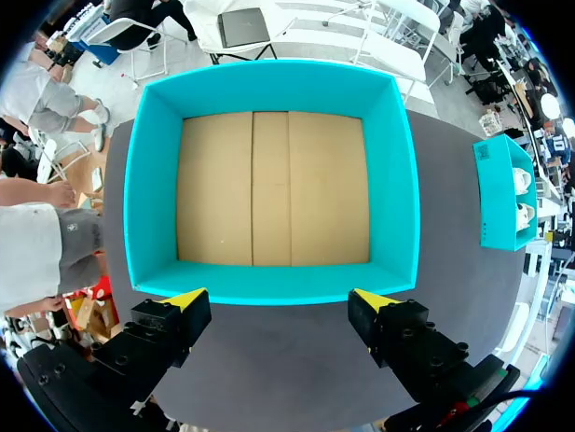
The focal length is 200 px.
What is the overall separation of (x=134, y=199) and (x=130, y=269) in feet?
0.30

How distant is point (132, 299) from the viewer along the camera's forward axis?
323mm

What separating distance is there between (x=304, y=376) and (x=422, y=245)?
1.287 ft

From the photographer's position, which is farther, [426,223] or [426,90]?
[426,90]

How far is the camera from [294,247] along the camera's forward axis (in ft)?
1.08

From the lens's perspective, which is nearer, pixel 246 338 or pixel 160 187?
pixel 160 187

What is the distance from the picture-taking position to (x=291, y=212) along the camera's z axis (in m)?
0.33

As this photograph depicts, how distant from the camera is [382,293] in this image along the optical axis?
200 millimetres

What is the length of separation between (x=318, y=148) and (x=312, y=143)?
14 mm

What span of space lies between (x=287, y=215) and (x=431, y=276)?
14.23 inches

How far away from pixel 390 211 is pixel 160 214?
0.36m

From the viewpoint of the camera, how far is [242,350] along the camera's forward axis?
33.4 centimetres

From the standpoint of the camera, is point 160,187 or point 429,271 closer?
point 160,187

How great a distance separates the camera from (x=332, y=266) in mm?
321

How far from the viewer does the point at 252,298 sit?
20.0 cm

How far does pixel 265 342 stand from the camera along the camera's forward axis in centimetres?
33.6

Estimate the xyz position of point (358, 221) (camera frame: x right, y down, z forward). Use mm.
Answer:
(127, 10, 337)

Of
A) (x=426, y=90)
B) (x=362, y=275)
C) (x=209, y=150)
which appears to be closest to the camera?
(x=362, y=275)

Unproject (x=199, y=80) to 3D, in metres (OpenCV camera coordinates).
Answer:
(-0.125, -0.196, 0.215)

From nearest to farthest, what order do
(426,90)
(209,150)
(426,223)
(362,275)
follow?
(362,275) → (209,150) → (426,223) → (426,90)

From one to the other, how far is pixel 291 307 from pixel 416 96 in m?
1.81

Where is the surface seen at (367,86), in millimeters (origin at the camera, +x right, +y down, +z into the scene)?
(122, -195, 232)

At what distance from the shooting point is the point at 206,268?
0.980 ft
